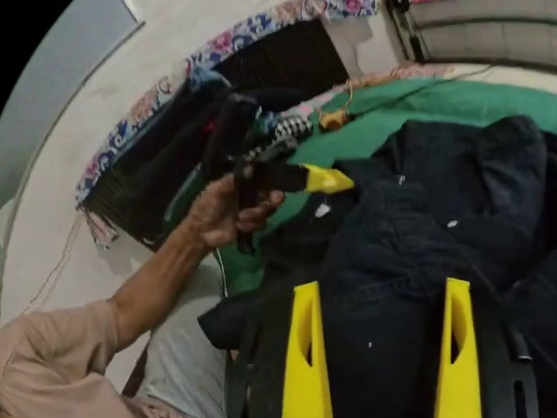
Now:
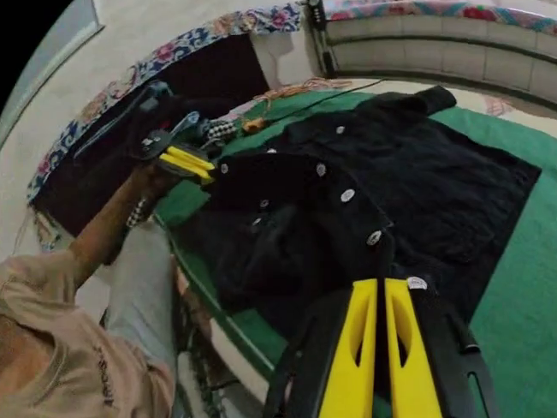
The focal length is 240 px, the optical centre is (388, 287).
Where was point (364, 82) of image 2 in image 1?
[467, 69]
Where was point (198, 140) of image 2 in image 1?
[264, 139]
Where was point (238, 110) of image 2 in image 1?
[313, 103]
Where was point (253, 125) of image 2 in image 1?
[333, 120]
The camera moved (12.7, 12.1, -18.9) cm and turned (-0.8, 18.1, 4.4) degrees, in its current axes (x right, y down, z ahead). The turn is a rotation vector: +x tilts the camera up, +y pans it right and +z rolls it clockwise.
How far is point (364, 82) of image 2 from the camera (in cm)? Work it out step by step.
Same point in image 1: (467, 69)
Lens distortion: too large to triangulate
Estimated depth ≈ 80.3 cm
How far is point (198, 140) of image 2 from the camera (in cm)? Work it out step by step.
Same point in image 1: (264, 139)
Lens distortion: too large to triangulate
Estimated depth ≈ 57.2 cm
